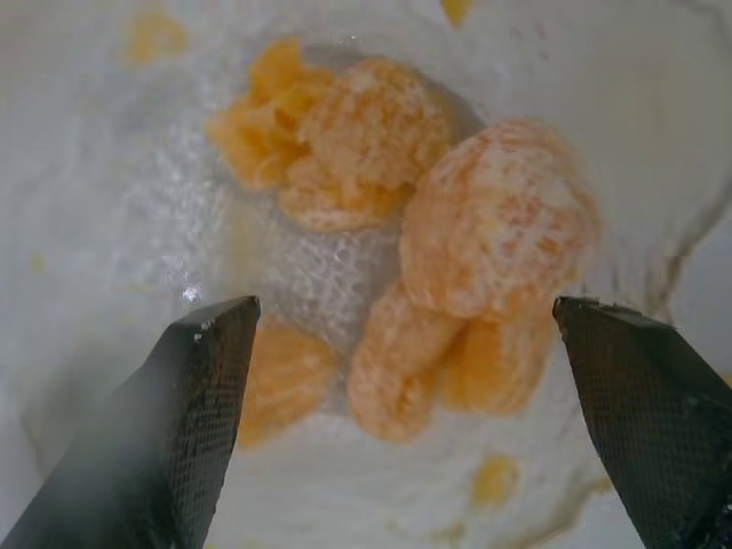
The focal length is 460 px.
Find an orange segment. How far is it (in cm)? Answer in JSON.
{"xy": [293, 368], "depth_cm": 15.7}
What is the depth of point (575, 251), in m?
0.11
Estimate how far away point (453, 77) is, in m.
0.15
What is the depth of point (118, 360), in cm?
15.2
